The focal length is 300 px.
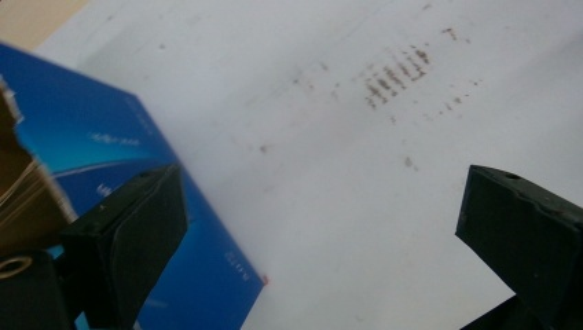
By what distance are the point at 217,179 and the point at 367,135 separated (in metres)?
0.16

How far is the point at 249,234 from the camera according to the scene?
12.25 inches

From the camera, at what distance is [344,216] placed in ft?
0.98

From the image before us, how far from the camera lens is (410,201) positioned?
292 mm

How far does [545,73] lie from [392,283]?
0.807 feet

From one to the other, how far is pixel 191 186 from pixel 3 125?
160mm

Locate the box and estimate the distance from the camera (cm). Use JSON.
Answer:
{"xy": [102, 150], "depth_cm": 20.8}

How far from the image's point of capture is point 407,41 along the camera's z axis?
0.29 metres

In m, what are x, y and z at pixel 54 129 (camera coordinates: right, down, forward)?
(-0.143, -0.021, 0.178)

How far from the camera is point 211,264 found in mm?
246

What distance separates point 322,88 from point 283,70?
4.3 cm

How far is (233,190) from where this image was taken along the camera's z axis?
312 mm

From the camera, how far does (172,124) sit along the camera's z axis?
0.32 m

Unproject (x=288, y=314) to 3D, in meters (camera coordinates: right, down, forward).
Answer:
(-0.004, 0.154, 0.308)

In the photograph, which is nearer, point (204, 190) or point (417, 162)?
point (417, 162)

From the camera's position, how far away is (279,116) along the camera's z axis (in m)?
0.30

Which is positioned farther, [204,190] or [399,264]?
[204,190]
